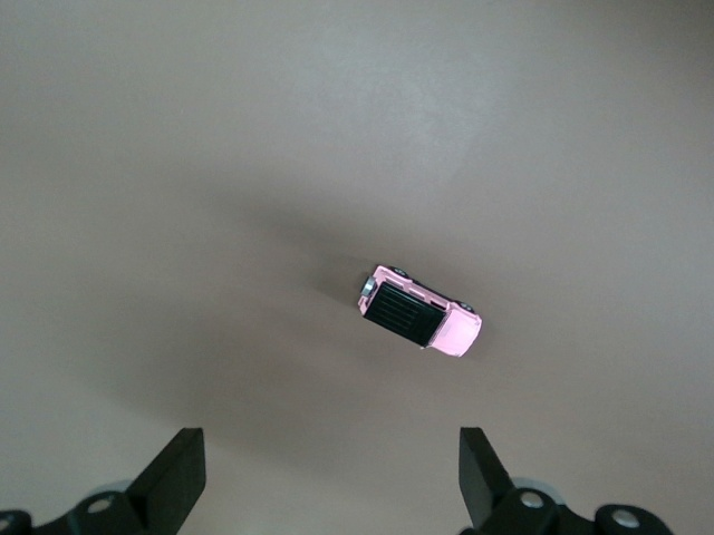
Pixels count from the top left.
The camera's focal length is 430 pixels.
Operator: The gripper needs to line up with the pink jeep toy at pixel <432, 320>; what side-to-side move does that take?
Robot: right 8.0 cm
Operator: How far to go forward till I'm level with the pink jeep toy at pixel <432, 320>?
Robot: 25.9 cm
